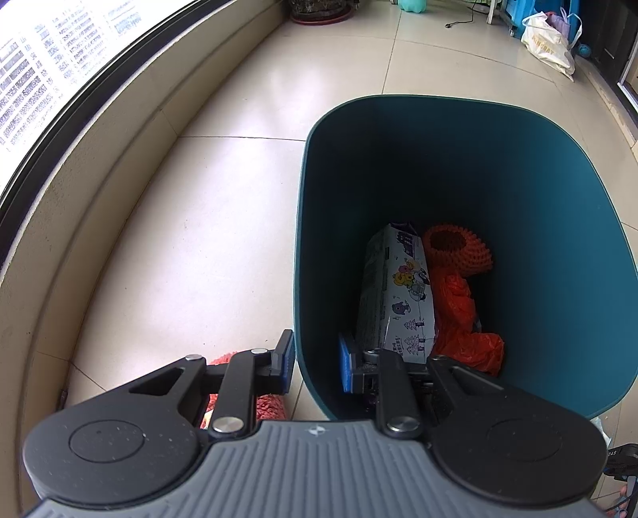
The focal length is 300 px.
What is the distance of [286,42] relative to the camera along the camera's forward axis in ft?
2.495

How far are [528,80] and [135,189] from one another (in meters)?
1.118

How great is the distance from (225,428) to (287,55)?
3.040 feet

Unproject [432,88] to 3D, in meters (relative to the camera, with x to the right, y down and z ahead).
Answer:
(0.277, -0.424, 0.588)

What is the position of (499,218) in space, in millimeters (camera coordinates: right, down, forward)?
(182, -44, 256)

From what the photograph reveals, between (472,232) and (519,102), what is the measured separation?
587 millimetres

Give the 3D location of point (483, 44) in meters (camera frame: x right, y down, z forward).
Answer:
(0.591, -0.784, 0.714)

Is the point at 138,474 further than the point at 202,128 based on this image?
No

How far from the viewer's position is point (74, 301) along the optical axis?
1.332ft

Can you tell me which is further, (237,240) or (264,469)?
(237,240)

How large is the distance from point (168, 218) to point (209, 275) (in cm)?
16.3

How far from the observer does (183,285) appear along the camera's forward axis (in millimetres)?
434

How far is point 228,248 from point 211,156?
230mm

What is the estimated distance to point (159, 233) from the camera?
1.584 feet

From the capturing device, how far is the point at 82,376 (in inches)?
15.01

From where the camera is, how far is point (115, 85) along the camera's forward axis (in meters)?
0.410

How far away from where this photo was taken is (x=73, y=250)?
0.396 meters

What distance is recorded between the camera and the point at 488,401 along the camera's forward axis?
0.065 m

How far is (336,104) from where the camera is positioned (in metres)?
0.578

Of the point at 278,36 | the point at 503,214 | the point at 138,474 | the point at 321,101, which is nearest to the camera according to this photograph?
the point at 138,474

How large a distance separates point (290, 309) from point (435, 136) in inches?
11.31

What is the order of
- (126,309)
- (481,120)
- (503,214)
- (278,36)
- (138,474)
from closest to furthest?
(138,474)
(481,120)
(503,214)
(126,309)
(278,36)

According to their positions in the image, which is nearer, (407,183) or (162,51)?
(407,183)
